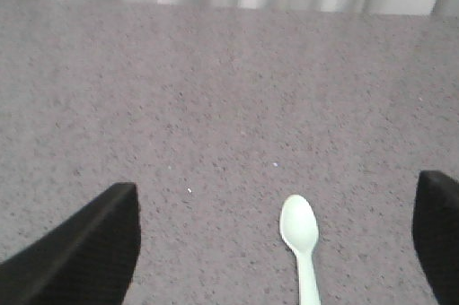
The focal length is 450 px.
Looking at this frame, how far are the fingertips from the spoon?
28.4 cm
